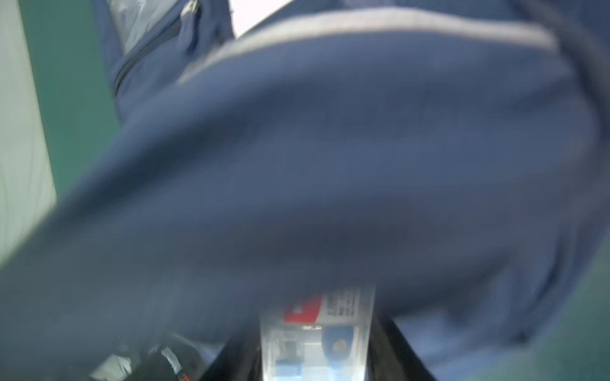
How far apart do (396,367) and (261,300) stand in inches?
1.92

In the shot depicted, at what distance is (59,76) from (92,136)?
4.80 inches

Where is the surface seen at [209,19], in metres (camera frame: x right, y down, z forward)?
(-0.062, -0.095, 0.131)

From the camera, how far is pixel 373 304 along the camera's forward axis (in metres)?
0.07

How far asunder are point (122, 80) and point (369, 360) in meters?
0.20

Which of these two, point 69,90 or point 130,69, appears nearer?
point 130,69

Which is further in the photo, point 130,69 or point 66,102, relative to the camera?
point 66,102

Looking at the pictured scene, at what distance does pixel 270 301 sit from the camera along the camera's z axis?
0.08 metres

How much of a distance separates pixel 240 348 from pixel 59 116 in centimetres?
55.6

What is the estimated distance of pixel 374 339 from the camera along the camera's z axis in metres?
0.08

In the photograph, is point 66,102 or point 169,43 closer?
point 169,43

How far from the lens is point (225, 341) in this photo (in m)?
0.14

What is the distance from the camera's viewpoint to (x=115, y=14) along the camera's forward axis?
6.52 inches

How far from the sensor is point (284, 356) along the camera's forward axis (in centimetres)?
6.9

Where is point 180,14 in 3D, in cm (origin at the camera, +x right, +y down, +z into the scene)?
(-8.2, -10.1, 13.5)

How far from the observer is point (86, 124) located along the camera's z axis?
0.36 meters

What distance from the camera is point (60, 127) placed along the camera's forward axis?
0.38 m
